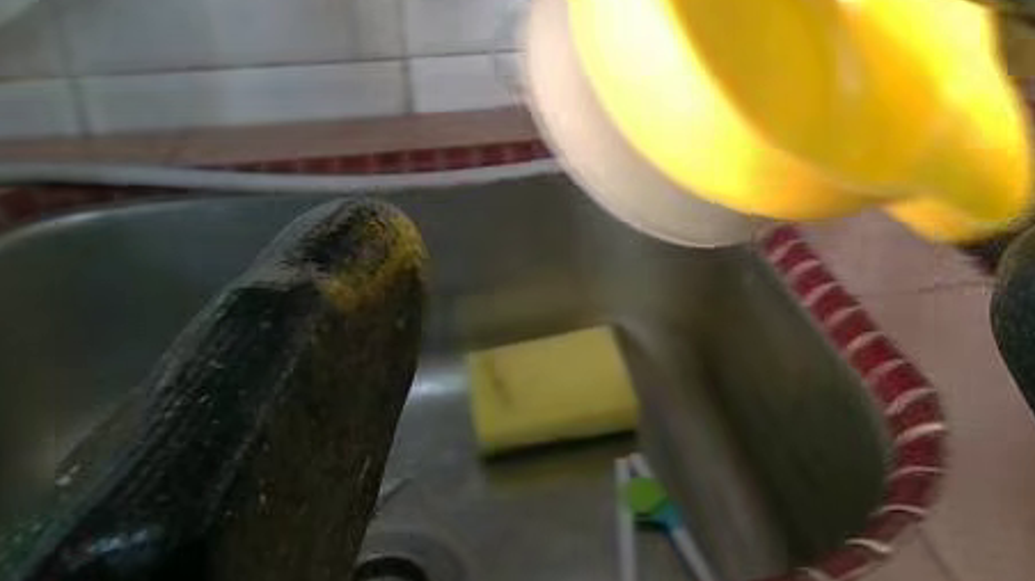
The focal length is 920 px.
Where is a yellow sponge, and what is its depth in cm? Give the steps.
Pixel: (552, 390)
Edge pixels: (472, 404), (627, 376)
Size in pixels = sqrt((627 - 472)^2 + (404 - 376)^2) = 158 px
Physical size: about 9.2 cm
Distance from the camera = focal length * physical size / size in pixels = 920 * 9.2 / 158 = 53.6 cm
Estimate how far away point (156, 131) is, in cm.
55.7
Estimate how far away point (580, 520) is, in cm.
49.2
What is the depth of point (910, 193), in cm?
21.1
